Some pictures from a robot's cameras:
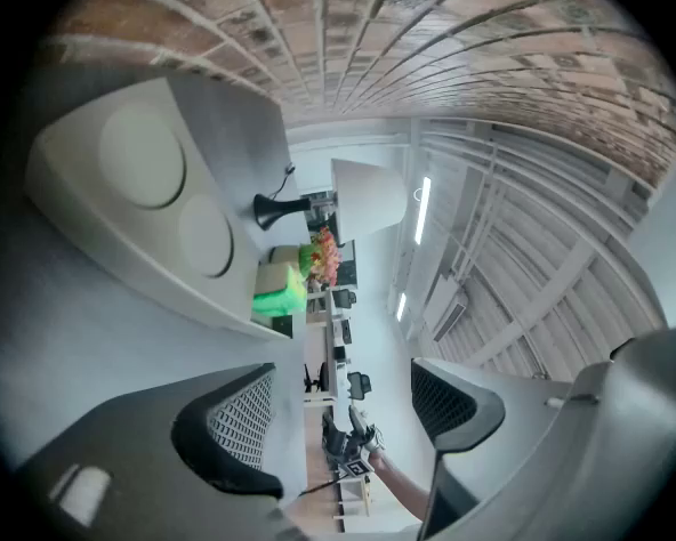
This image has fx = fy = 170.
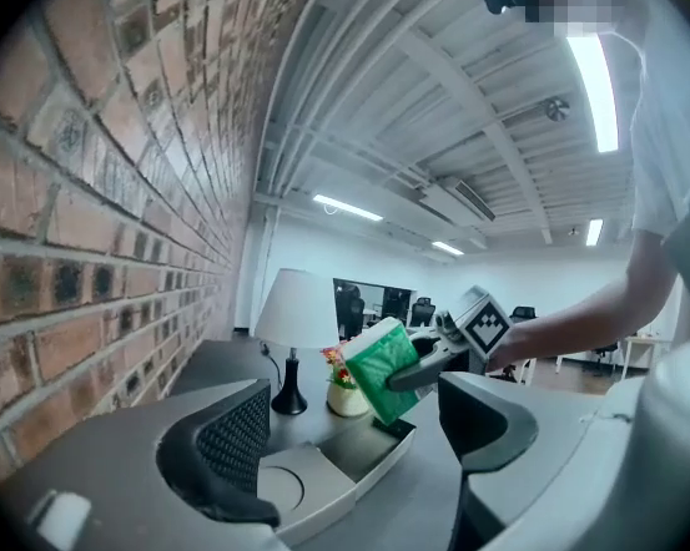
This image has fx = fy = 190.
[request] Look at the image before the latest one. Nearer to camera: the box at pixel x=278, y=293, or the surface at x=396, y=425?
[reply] The box at pixel x=278, y=293
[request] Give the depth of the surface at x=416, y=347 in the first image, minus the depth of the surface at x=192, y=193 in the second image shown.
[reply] 373 cm
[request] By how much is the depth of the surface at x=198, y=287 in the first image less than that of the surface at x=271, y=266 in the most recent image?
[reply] 340 cm
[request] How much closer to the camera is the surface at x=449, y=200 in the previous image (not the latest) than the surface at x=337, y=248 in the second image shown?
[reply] 167 cm
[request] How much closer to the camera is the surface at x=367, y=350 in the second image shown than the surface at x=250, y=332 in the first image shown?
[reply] 5 cm
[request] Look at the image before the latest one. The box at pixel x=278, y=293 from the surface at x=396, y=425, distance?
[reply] About 469 cm
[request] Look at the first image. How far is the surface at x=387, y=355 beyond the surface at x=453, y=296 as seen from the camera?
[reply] About 166 cm
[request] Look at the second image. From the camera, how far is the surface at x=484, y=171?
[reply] About 207 cm
